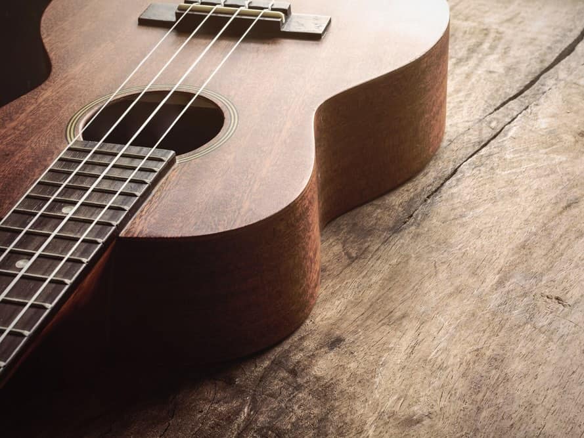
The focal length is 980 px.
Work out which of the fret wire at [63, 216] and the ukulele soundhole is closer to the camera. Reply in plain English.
The fret wire sits closer.
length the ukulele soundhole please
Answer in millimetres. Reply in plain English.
Looks like 67 mm.
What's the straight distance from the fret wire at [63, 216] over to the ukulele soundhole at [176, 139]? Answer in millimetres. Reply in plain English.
Roughly 114 mm.
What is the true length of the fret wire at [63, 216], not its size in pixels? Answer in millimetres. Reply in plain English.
About 39 mm, I think.
